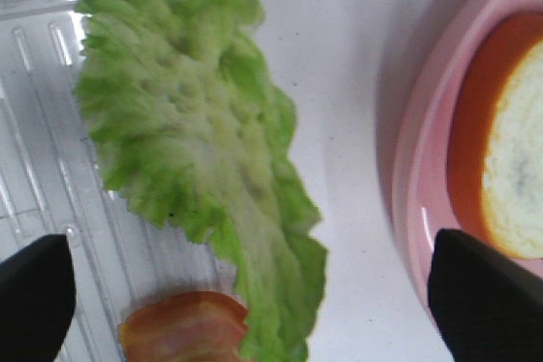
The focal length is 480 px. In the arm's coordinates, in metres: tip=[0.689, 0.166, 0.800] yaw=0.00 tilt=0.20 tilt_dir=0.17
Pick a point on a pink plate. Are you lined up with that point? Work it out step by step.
Pink plate: at (419, 210)
Going straight down, the gripper lands at: (251, 265)
Gap right in the picture ~ 0.080 m
Gap up in the picture ~ -0.016 m, ignoring height (the point only appears above the landing spot because of the viewpoint)
Picture right, in the arm's axes = (cos(yaw), sin(yaw)) = (cos(0.00), sin(0.00)) = (1.000, 0.000)
Picture up, in the arm's axes = (-sin(yaw), cos(yaw)) = (0.000, 1.000)
Move = gap right * picture right + gap up * picture up = 0.080 * (1.000, 0.000) + (-0.016) * (0.000, 1.000) = (0.080, -0.016) m
Goal = tip + move = (0.689, 0.166) + (0.080, -0.016) = (0.769, 0.150) m
Distance to move = sqrt(0.080**2 + (-0.016)**2) = 0.082 m
Lined up (within 0.02 m)? 0.082 >= 0.02, so no
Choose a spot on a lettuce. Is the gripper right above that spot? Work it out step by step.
Lettuce: at (200, 180)
Going straight down, the gripper lands at: (251, 265)
Gap right in the picture ~ -0.007 m
Gap up in the picture ~ 0.003 m
Picture right, in the arm's axes = (cos(yaw), sin(yaw)) = (cos(0.00), sin(0.00)) = (1.000, 0.000)
Picture up, in the arm's axes = (-sin(yaw), cos(yaw)) = (0.000, 1.000)
Move = gap right * picture right + gap up * picture up = -0.007 * (1.000, 0.000) + 0.003 * (0.000, 1.000) = (-0.007, 0.003) m
Goal = tip + move = (0.689, 0.166) + (-0.007, 0.003) = (0.682, 0.169) m
Distance to move = sqrt((-0.007)**2 + 0.003**2) = 0.008 m
Lined up (within 0.02 m)? 0.008 < 0.02, so yes
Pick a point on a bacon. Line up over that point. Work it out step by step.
Bacon: at (190, 350)
Going straight down, the gripper lands at: (251, 265)
Gap right in the picture ~ -0.010 m
Gap up in the picture ~ -0.079 m
Picture right, in the arm's axes = (cos(yaw), sin(yaw)) = (cos(0.00), sin(0.00)) = (1.000, 0.000)
Picture up, in the arm's axes = (-sin(yaw), cos(yaw)) = (0.000, 1.000)
Move = gap right * picture right + gap up * picture up = -0.010 * (1.000, 0.000) + (-0.079) * (0.000, 1.000) = (-0.010, -0.079) m
Goal = tip + move = (0.689, 0.166) + (-0.010, -0.079) = (0.679, 0.087) m
Distance to move = sqrt((-0.010)**2 + (-0.079)**2) = 0.080 m
Lined up before the move (within 0.02 m)? 0.080 >= 0.02, so no
